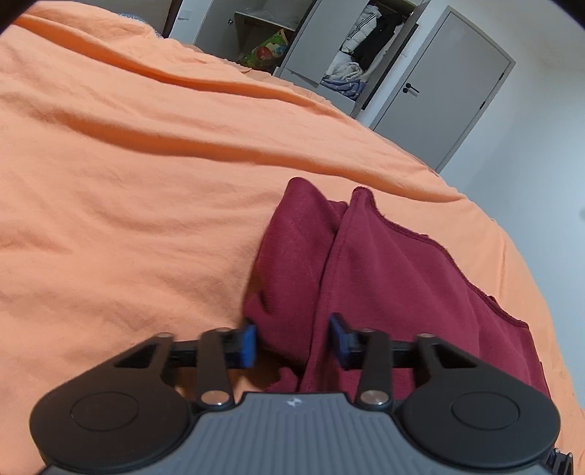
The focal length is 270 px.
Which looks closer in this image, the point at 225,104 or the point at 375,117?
the point at 225,104

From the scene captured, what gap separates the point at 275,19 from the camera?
7.496ft

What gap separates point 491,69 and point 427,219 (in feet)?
9.403

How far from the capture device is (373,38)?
6.627 ft

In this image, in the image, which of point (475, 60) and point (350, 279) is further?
point (475, 60)

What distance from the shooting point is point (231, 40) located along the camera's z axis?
2363 mm

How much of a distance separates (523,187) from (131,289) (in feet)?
8.618

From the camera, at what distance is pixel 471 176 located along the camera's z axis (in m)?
2.512

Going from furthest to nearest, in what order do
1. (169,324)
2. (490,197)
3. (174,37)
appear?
(490,197)
(174,37)
(169,324)

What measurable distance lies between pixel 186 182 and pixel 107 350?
0.145 m

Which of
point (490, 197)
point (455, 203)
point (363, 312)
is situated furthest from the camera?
point (490, 197)

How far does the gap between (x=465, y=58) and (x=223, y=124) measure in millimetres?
2932

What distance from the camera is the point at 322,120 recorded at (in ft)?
1.646

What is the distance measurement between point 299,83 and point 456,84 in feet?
5.334

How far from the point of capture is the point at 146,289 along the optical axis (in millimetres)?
118

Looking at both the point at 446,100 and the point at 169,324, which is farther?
the point at 446,100

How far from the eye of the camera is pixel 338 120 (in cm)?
56.1

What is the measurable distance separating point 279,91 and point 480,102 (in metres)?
2.776

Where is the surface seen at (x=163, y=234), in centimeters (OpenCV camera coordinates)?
(-8.1, -1.1, 15.1)

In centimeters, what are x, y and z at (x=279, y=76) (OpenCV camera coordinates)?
(-17.4, -175.7, 230.9)

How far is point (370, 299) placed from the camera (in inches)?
6.27

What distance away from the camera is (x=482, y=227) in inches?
22.64

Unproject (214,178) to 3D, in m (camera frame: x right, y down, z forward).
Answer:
(-0.068, -0.061, 0.214)
